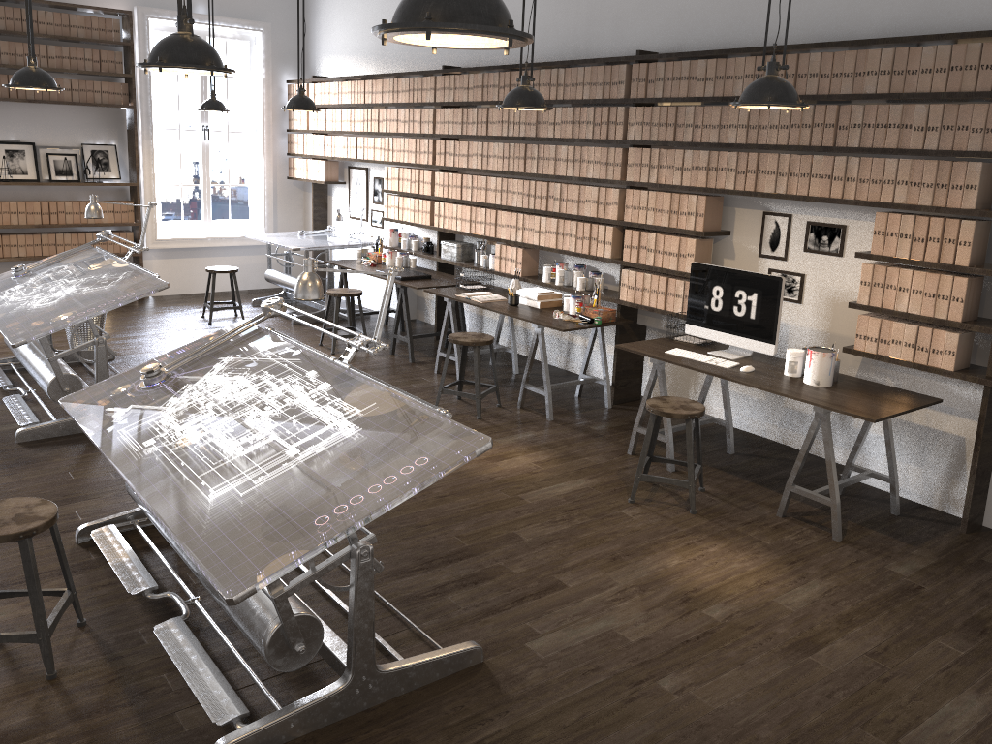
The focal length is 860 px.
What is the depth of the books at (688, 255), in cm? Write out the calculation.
Edges: (688, 237), (685, 272)
True span ≈ 23.0 cm
Apparent span = √((688 − 685)² + (272 − 237)²) = 35 px
Depth = focal length × true span / apparent span = 860 × 23.0 / 35 = 565.1 cm
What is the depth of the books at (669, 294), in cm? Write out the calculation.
Edges: (672, 277), (667, 311)
True span ≈ 22.8 cm
Apparent span = √((672 − 667)² + (311 − 277)²) = 34 px
Depth = focal length × true span / apparent span = 860 × 22.8 / 34 = 576.7 cm
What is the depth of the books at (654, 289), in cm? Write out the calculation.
Edges: (655, 274), (652, 307)
True span ≈ 22.9 cm
Apparent span = √((655 − 652)² + (307 − 274)²) = 33 px
Depth = focal length × true span / apparent span = 860 × 22.9 / 33 = 596.8 cm
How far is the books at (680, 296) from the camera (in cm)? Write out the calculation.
Edges: (683, 280), (678, 313)
True span ≈ 22.2 cm
Apparent span = √((683 − 678)² + (313 − 280)²) = 33 px
Depth = focal length × true span / apparent span = 860 × 22.2 / 33 = 578.5 cm
